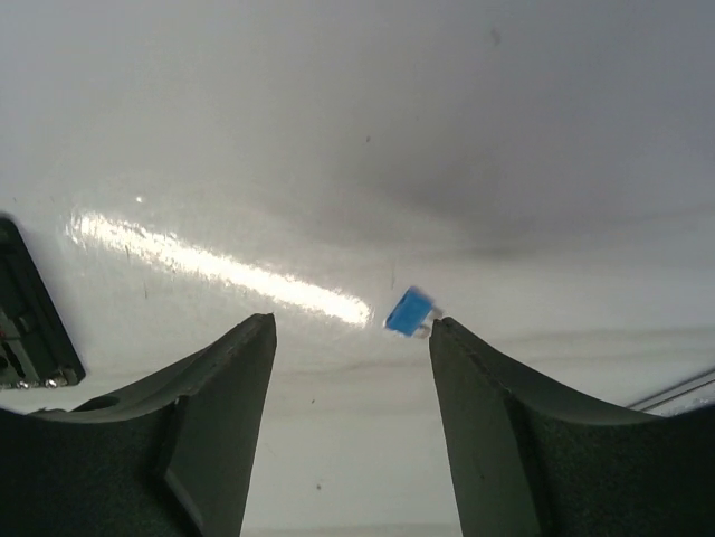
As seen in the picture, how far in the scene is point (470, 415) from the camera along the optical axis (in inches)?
4.00

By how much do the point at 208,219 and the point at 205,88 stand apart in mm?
49

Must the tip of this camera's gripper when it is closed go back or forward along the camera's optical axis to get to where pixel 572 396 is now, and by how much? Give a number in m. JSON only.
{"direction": "back", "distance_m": 0.069}

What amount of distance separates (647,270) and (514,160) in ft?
0.23

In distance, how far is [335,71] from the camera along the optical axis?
14.8cm

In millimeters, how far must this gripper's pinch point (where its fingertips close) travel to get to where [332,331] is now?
46

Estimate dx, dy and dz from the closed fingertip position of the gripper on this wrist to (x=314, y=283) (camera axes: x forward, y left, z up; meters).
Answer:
(0.035, 0.014, 0.013)

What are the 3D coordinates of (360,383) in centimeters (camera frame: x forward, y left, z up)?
(20.4, 0.0, -5.2)

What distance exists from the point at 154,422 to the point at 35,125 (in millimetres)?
159

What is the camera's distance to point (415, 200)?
0.17 m

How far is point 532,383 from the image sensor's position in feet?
0.28

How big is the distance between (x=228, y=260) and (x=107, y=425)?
13.7 centimetres

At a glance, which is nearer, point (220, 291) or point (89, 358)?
point (220, 291)

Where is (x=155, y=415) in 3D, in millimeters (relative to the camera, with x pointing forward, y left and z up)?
(63, 30, -21)

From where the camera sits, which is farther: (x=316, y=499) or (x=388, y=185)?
(x=316, y=499)

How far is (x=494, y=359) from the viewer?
10.1cm

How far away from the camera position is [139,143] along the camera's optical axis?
0.540 ft

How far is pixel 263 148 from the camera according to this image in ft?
0.53

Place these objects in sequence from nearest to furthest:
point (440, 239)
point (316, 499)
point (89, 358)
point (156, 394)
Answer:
1. point (156, 394)
2. point (440, 239)
3. point (89, 358)
4. point (316, 499)

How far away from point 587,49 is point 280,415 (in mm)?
197

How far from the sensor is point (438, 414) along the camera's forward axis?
0.683ft

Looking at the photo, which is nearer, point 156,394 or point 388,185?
point 156,394

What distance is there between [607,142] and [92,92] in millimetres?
184

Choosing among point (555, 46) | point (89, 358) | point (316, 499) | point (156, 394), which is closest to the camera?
point (156, 394)

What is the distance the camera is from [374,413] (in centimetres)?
21.1

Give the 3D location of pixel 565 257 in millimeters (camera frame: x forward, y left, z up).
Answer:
(170, -80, 5)

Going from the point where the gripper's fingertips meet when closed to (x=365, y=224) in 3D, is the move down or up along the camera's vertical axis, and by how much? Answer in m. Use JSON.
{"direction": "up", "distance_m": 0.036}
